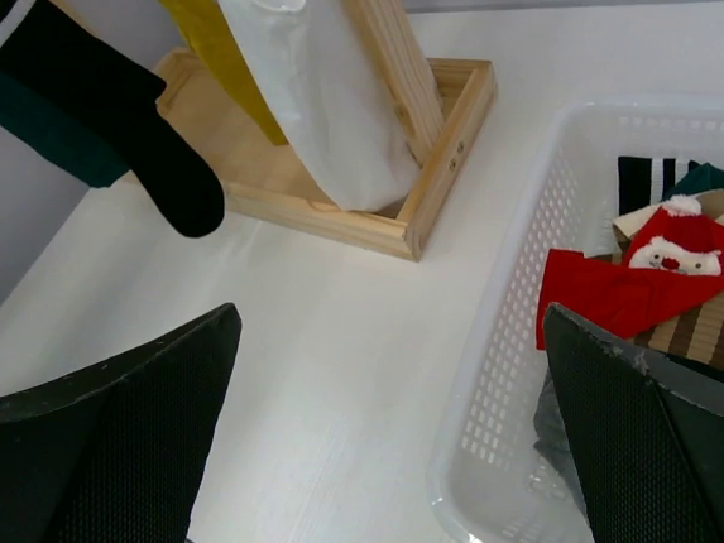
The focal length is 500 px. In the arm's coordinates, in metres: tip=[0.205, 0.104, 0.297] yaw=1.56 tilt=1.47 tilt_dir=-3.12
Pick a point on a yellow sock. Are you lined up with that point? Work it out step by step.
Yellow sock: pixel (197, 15)
Spot straight below the gripper: (512, 466)
Gap right in the picture: about -0.205 m
Gap up in the picture: about 0.346 m
Picture right, in the arm's axes = (cos(yaw), sin(yaw)) = (cos(1.56), sin(1.56)) = (0.011, 1.000)
Picture up, in the arm's axes = (-sin(yaw), cos(yaw)) = (-1.000, 0.011)
Move = gap right * picture right + gap up * picture up = -0.205 * (0.011, 1.000) + 0.346 * (-1.000, 0.011) = (-0.348, -0.201) m
Target = tip + move = (0.205, 0.104) + (-0.348, -0.201) = (-0.143, -0.097) m
Length of the move = sqrt((-0.348)^2 + (-0.201)^2) = 0.402 m
Lined up (within 0.02 m)? 0.402 >= 0.02, so no
